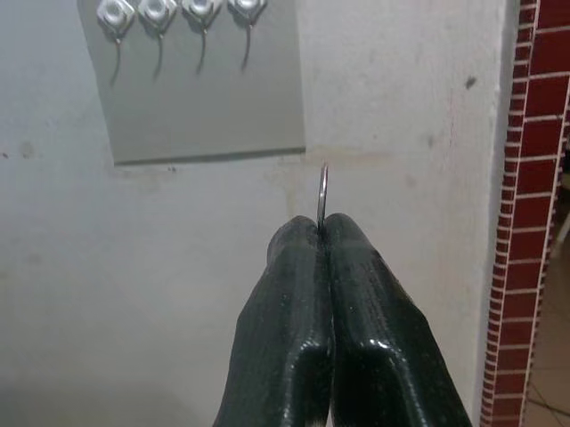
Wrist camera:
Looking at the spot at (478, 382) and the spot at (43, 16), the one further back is the spot at (478, 382).
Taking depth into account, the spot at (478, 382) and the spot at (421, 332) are 0.709 m apart.
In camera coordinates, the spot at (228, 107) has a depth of 0.504 m.
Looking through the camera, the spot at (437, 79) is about 0.483 m away.
